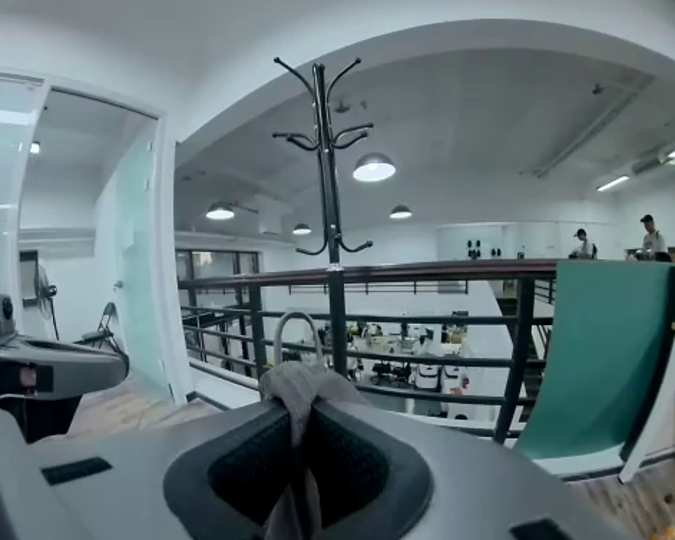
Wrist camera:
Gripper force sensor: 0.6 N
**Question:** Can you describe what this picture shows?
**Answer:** It shows a wide-angle view from an upper floor with a dark metal railing and a coat rack, overlooking a cluttered workspace below, with a glass door on the left and two people in the distance on the right.

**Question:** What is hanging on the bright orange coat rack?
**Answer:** The coat rack is black, and its hooks look empty.

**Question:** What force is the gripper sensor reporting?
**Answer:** 0.6 N

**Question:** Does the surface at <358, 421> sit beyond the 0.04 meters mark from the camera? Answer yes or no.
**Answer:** Yes.

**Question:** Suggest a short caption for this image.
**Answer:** Upper-floor view over an indoor workspace

